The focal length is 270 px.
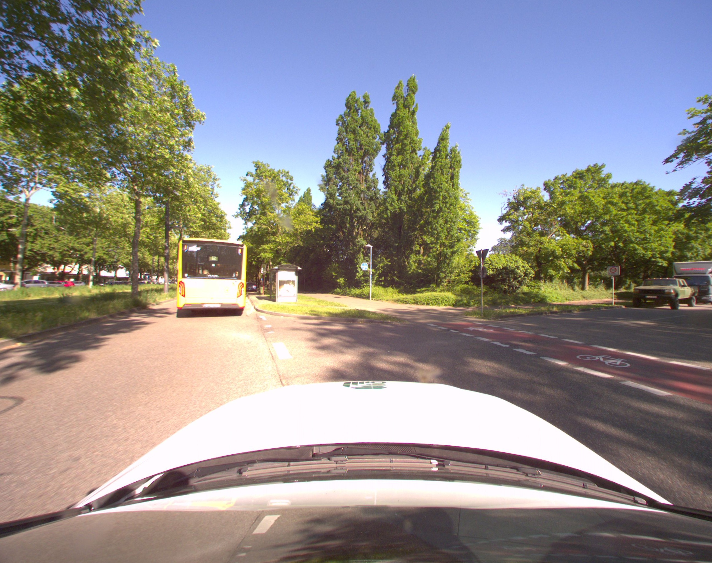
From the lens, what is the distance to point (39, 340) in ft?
22.0

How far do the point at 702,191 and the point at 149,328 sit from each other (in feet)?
68.3

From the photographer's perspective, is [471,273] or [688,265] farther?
[688,265]

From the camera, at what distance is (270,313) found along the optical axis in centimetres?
1289

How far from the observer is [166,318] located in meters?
11.1

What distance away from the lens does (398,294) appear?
23314mm

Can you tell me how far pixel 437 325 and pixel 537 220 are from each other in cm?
1886

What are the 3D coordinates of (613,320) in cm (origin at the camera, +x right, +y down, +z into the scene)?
(1087, 172, 1149)

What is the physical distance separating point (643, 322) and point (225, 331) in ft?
52.2

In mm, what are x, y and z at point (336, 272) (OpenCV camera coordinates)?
(-2820, -905, 30714)

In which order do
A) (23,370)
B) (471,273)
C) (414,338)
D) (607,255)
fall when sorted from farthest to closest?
(607,255)
(471,273)
(414,338)
(23,370)

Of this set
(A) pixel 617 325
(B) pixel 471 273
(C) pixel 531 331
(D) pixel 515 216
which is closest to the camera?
(C) pixel 531 331

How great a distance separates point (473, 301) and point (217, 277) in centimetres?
1519

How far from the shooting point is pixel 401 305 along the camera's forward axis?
18.1 metres

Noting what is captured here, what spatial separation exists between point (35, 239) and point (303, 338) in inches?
2324

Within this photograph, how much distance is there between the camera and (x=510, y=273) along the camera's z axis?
68.5ft

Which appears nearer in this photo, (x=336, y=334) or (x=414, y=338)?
(x=414, y=338)

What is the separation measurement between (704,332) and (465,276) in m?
12.5

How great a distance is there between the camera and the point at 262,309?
1406 cm

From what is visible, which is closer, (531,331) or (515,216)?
(531,331)

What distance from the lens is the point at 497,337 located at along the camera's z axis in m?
7.62

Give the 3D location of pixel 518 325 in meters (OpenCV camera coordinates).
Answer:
(5.93, 1.70, 10.06)

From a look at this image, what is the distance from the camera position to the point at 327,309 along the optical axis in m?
13.1
